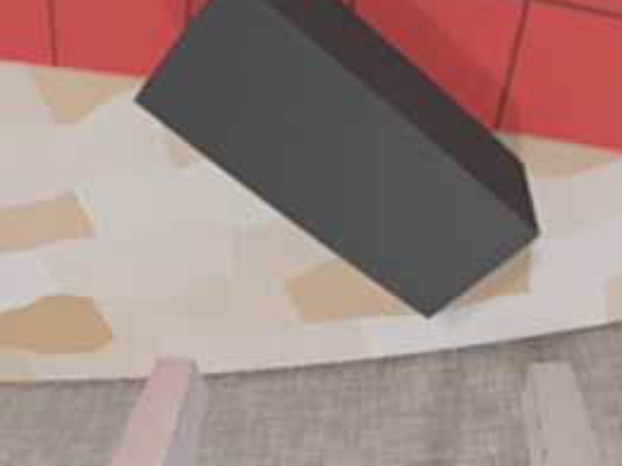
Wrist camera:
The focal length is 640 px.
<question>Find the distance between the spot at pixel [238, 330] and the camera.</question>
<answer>32.2 centimetres</answer>
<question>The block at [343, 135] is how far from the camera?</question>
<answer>18.8 centimetres</answer>
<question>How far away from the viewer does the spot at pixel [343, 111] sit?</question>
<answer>18.4 centimetres</answer>
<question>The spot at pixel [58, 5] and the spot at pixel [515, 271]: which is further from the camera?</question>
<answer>The spot at pixel [515, 271]</answer>
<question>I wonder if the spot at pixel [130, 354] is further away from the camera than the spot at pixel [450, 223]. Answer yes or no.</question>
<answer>Yes</answer>
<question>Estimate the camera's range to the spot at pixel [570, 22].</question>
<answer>20.0 centimetres</answer>
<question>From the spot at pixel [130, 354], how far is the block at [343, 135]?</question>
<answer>21.9 centimetres</answer>
